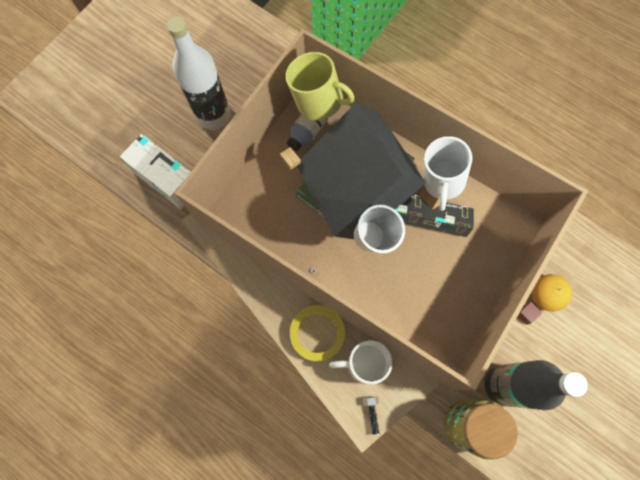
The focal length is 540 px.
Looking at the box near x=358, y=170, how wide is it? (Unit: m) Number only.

0.181

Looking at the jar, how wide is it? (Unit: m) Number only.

0.086

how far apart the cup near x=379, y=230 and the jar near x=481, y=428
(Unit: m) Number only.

0.367

